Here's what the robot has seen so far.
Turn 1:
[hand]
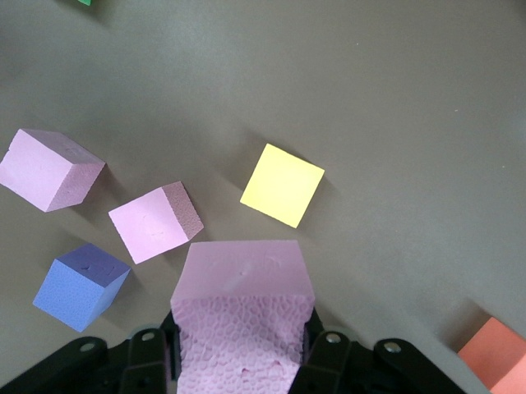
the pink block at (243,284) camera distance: 132mm
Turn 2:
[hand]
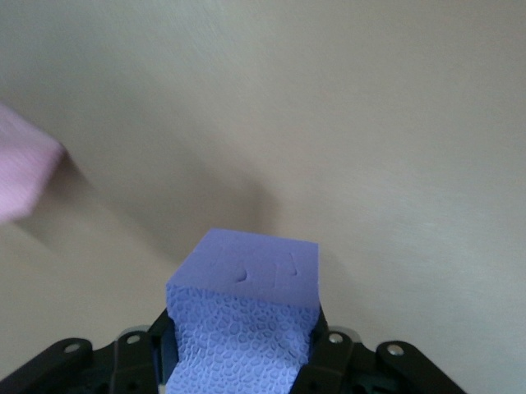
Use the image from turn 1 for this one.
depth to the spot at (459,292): 371mm
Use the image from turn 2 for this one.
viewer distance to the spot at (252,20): 198mm
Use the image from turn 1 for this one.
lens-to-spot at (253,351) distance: 129mm
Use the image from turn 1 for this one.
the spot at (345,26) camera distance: 336mm
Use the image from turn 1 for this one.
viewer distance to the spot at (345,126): 350mm
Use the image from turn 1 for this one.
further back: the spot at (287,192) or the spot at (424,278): The spot at (424,278)
